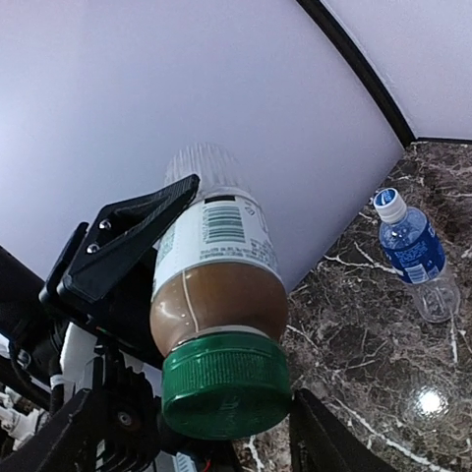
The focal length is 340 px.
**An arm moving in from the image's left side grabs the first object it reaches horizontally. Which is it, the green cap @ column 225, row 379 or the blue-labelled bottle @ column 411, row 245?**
the green cap

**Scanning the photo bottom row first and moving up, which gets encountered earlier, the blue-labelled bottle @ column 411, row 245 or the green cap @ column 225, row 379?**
the green cap

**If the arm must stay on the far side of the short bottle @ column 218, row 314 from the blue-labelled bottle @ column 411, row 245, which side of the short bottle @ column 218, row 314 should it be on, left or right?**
left

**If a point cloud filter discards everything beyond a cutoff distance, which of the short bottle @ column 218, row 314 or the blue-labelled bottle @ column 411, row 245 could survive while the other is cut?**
the short bottle

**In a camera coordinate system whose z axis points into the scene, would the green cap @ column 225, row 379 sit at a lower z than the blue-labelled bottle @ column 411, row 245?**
yes

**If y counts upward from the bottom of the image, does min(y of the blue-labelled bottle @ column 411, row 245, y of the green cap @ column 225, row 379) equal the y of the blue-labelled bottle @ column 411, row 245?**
no

